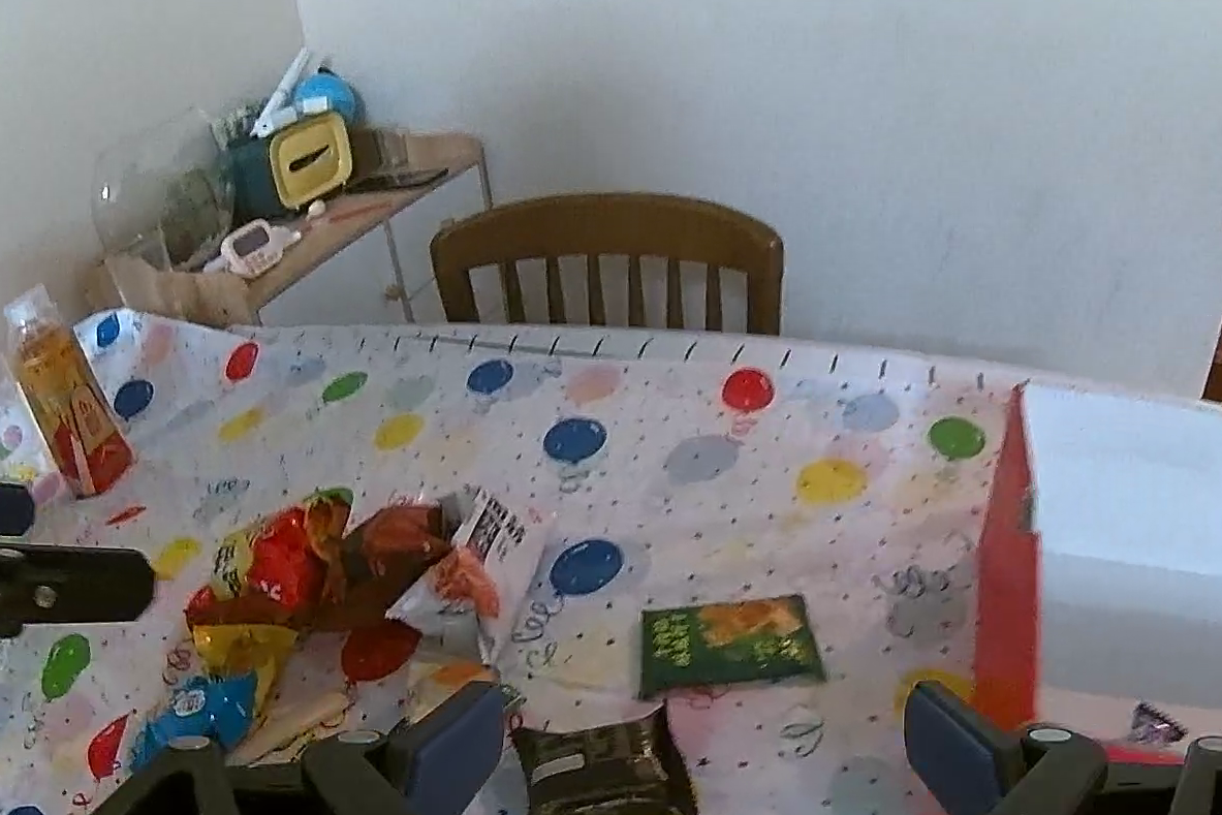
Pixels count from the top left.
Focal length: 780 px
If this image were mirrored left-to-right, would the bottle located at <66, 398> then be to the right or left of the dark packet located at <600, 770>?
right

With +z pointing forward from the camera, does the bottle located at <66, 398> have the lesser z coordinate compared with the dark packet located at <600, 770>?
no

To hide the bottle located at <66, 398>, which half of the photo should you cover, the right or left?
left

Applying a synthetic depth-of-field filter focused right near the lens, which would lose more detail, the dark packet located at <600, 770> or the bottle located at <66, 398>?
the bottle

